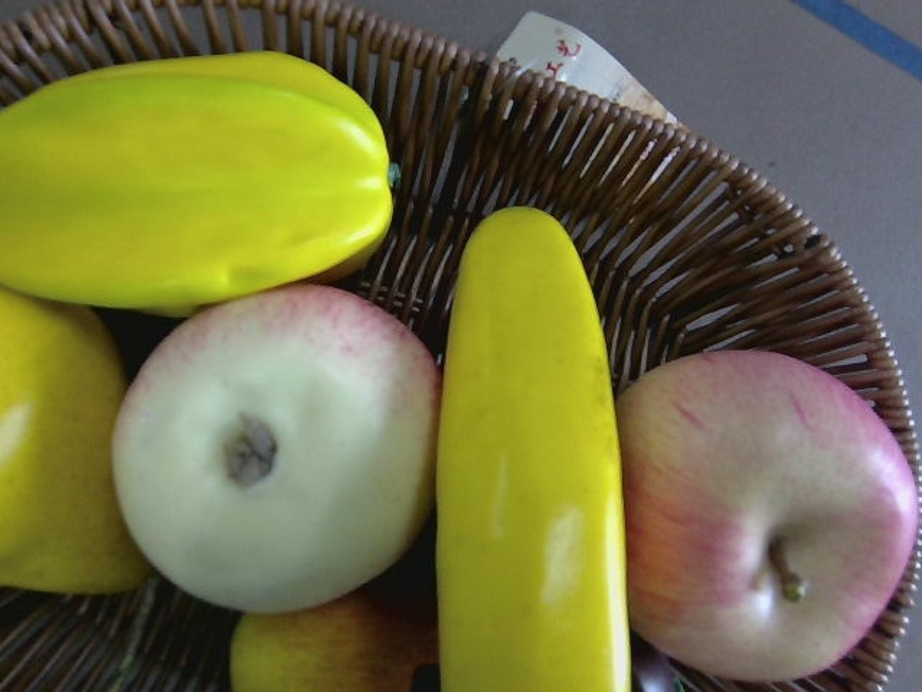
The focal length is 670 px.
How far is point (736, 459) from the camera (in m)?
0.15
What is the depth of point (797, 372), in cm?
15.9
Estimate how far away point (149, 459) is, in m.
0.14
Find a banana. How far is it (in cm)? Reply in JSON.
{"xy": [529, 544], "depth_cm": 12.7}
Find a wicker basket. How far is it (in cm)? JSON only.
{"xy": [702, 260], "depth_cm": 20.7}
